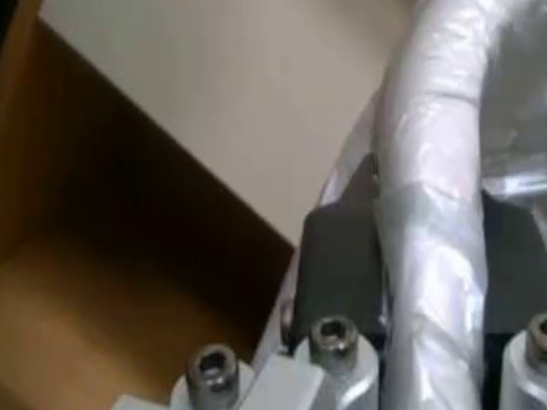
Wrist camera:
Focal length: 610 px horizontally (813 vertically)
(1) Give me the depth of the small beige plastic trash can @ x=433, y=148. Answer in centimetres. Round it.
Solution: 11 cm
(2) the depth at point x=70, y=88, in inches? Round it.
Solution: 19 in
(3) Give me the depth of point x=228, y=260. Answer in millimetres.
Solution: 707 mm
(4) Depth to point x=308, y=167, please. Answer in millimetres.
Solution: 358 mm
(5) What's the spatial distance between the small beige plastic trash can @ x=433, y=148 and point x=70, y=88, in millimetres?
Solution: 409 mm
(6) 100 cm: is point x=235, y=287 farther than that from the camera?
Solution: no
